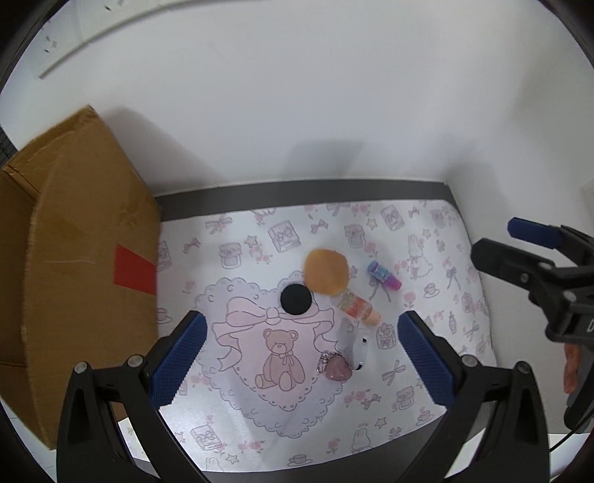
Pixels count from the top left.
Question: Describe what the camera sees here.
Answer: A patterned mat lies on a dark surface against a white wall, with a few small items near its middle, including round discs, little tubes and a keychain. A cardboard box stands on the left. Dark gripper jaws with blue pads reach in from the bottom, and another gripper is visible on the right.

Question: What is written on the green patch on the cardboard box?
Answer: The patch is red, with no visible writing.

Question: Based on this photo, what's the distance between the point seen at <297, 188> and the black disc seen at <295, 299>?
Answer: roughly 6.7 inches

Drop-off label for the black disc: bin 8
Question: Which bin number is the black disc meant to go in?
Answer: Bin 8

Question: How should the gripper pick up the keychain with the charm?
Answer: Pinch it gently by the solid charm so the chain doesn't snag or slip.

